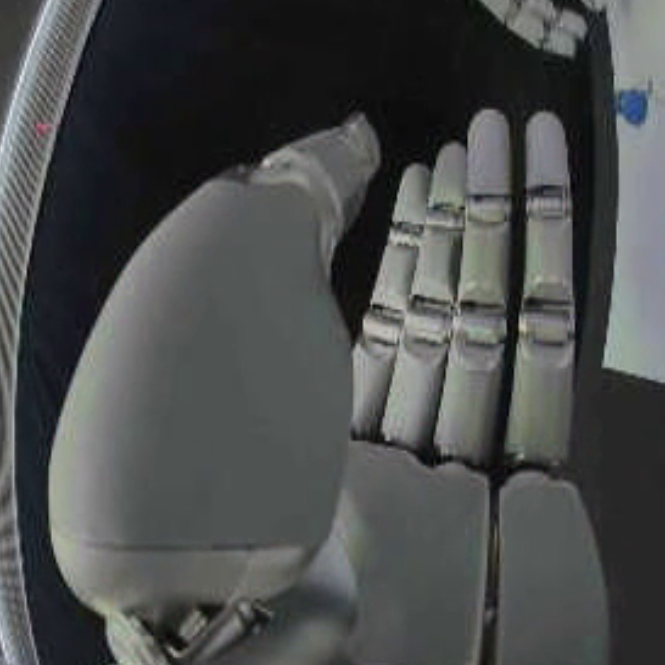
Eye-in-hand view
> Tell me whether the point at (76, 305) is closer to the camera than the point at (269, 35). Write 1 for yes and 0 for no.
0
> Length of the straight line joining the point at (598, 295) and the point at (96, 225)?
about 1184 millimeters
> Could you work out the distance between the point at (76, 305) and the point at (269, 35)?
about 890 millimeters
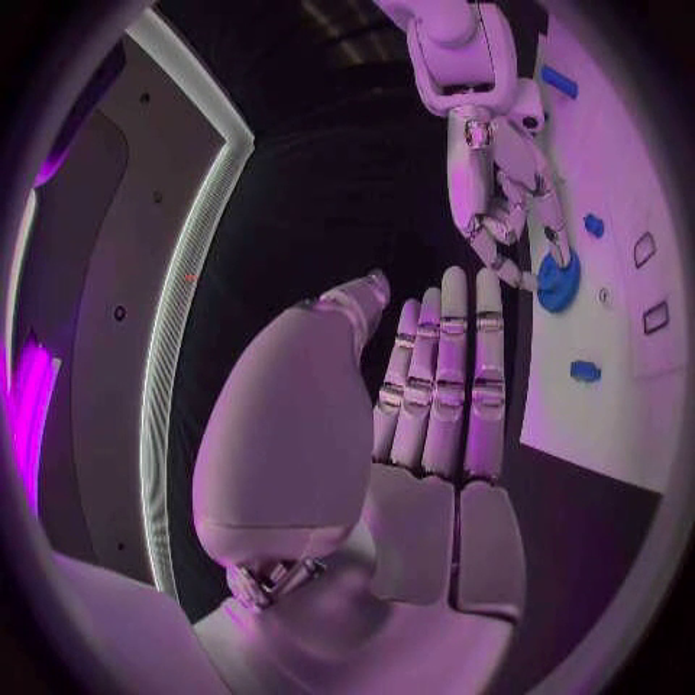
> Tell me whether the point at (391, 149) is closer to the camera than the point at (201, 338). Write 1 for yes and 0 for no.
1
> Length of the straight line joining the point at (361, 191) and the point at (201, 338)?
about 1098 millimeters
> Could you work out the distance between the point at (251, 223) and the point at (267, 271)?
about 431 millimeters
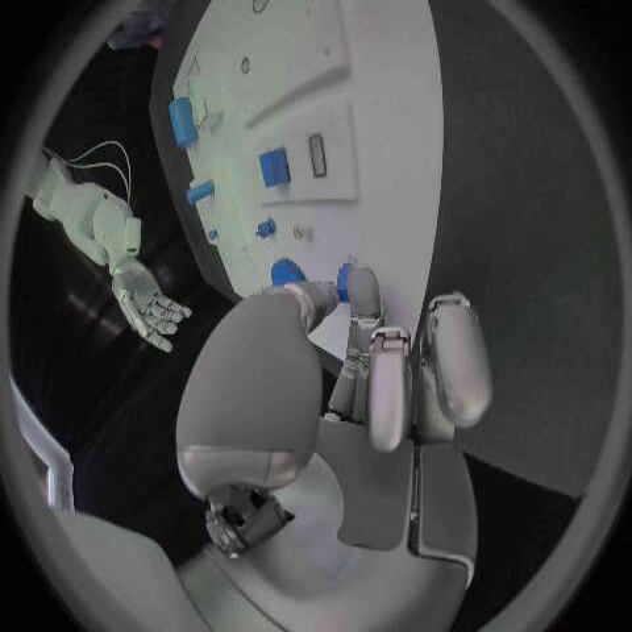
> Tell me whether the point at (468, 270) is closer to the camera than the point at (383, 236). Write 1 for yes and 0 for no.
1
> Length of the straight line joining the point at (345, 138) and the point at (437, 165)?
about 57 millimeters
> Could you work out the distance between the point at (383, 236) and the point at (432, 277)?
about 42 millimeters
